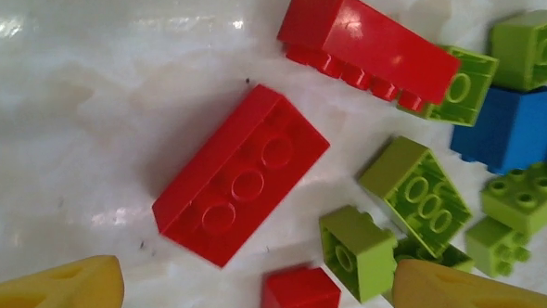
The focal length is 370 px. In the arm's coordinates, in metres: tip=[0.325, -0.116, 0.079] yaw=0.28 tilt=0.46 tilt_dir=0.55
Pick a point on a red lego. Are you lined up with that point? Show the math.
Red lego: at (266, 145)
Going straight down, the gripper lands at: (207, 205)
Offset right in the image ≈ 0.022 m
Offset up in the image ≈ 0.020 m
Image right, in the arm's axes = (cos(yaw), sin(yaw)) = (cos(0.28), sin(0.28)) = (0.961, 0.276)
Image up, in the arm's axes = (-sin(yaw), cos(yaw)) = (-0.276, 0.961)
Move = offset right × image right + offset up × image up = 0.022 × (0.961, 0.276) + 0.020 × (-0.276, 0.961) = (0.016, 0.025) m
Target = tip + move = (0.325, -0.116) + (0.016, 0.025) = (0.341, -0.091) m
Distance to move = √(0.016² + 0.025²) = 0.030 m
Lined up (within 0.02 m)? 0.030 ≥ 0.02, so no
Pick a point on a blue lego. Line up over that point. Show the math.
Blue lego: at (512, 135)
Going straight down, the gripper lands at: (207, 205)
Offset right in the image ≈ 0.146 m
Offset up in the image ≈ 0.011 m
Image right, in the arm's axes = (cos(yaw), sin(yaw)) = (cos(0.28), sin(0.28)) = (0.961, 0.276)
Image up, in the arm's axes = (-sin(yaw), cos(yaw)) = (-0.276, 0.961)
Move = offset right × image right + offset up × image up = 0.146 × (0.961, 0.276) + 0.011 × (-0.276, 0.961) = (0.137, 0.051) m
Target = tip + move = (0.325, -0.116) + (0.137, 0.051) = (0.462, -0.065) m
Distance to move = √(0.137² + 0.051²) = 0.146 m
Lined up already (within 0.02 m)? 0.146 ≥ 0.02, so no
